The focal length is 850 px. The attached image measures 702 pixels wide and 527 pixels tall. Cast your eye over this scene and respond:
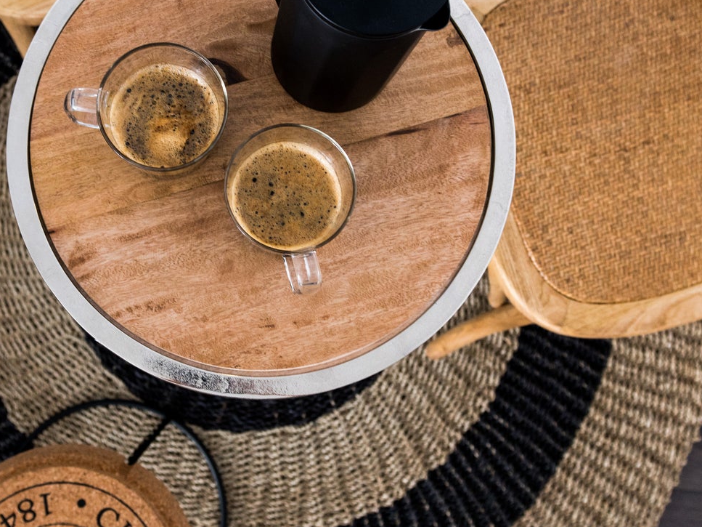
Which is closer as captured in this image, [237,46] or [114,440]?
[237,46]

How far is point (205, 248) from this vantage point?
0.97 meters

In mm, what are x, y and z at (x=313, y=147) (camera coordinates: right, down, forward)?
(-44, -131, 952)

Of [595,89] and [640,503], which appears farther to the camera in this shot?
[640,503]

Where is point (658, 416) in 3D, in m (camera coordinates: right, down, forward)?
(0.54, 0.27, 1.62)

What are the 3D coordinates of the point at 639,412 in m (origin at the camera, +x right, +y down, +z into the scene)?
(0.51, 0.26, 1.61)

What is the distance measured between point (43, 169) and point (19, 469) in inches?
17.4

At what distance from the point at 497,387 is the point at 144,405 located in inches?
24.5

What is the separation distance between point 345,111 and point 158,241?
0.26 m

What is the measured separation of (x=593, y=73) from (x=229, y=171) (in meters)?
0.58

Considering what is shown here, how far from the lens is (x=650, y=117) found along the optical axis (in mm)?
1227

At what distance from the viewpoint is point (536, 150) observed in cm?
120

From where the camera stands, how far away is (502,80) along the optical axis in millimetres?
1054

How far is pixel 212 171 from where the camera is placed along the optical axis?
38.4 inches

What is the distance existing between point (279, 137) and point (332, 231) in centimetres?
12

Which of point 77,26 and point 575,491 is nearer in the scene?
point 77,26

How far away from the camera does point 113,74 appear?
905 millimetres

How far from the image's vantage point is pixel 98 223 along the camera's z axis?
0.96 metres

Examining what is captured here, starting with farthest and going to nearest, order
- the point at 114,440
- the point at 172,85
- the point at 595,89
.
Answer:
the point at 114,440 > the point at 595,89 > the point at 172,85

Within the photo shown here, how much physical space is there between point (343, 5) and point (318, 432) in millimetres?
964

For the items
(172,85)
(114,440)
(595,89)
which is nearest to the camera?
(172,85)

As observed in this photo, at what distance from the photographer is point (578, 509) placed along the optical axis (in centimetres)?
157

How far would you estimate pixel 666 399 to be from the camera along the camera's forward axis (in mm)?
1628
